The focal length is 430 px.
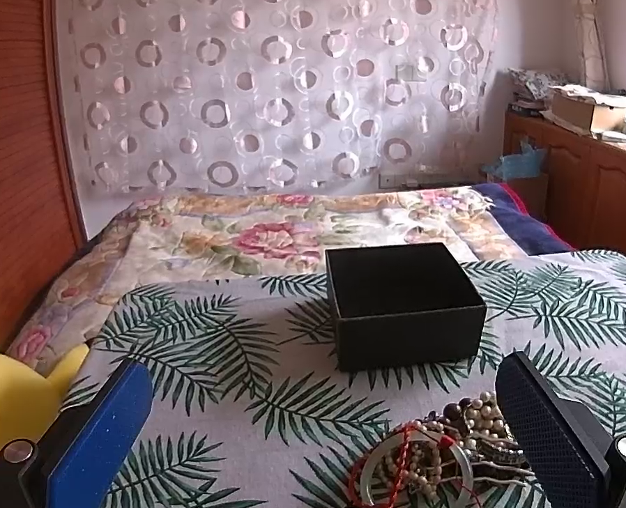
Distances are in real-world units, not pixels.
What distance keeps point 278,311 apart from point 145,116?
1954mm

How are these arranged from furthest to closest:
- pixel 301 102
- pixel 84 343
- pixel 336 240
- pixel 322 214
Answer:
pixel 301 102 > pixel 322 214 > pixel 336 240 > pixel 84 343

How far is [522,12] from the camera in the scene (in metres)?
1.940

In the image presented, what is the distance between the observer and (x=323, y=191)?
7.589 feet

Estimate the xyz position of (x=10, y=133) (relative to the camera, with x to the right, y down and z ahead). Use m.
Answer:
(-0.790, -0.304, 0.881)

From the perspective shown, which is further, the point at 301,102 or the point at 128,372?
the point at 301,102

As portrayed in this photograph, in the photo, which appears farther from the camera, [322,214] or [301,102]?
[301,102]

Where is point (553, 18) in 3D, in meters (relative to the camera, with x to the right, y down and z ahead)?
(1.407, -1.376, 1.949)

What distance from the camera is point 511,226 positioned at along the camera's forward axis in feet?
4.276

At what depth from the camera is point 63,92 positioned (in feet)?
6.252

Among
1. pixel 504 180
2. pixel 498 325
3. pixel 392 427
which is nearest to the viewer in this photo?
pixel 392 427

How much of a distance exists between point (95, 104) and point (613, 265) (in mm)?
2301

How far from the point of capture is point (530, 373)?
93 millimetres

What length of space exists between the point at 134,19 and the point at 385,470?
7.382 feet

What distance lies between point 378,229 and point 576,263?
85.1 centimetres

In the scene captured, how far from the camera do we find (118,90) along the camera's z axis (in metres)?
1.955

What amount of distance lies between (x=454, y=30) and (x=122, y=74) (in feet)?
5.775

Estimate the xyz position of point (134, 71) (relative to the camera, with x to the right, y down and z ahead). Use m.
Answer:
(-0.926, -0.927, 1.924)

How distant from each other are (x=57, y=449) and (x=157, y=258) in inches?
43.98

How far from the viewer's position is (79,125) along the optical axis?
2.000 m

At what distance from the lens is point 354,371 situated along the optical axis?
0.360m

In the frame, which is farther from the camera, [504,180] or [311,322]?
[504,180]

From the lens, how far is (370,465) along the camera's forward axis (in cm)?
25.7
